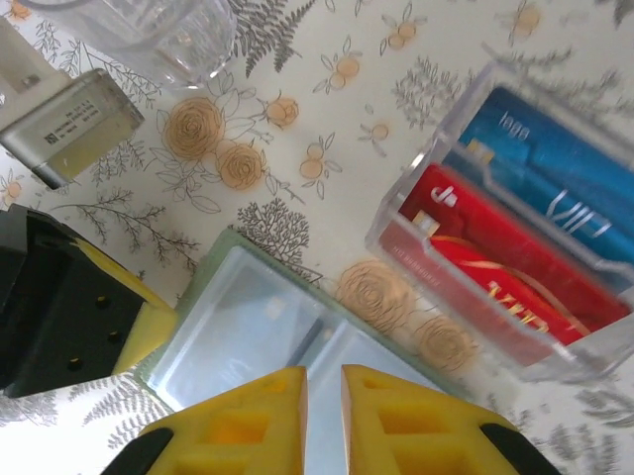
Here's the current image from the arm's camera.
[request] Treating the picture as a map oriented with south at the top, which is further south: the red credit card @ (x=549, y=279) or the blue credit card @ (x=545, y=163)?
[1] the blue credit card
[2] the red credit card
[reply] [1] the blue credit card
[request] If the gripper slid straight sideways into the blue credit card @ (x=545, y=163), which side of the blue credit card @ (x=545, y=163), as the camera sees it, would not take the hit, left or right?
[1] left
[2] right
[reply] [2] right
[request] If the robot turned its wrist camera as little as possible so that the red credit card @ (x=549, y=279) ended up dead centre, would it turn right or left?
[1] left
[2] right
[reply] [2] right
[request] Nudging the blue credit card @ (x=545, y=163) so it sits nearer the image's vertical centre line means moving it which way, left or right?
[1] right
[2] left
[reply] [2] left
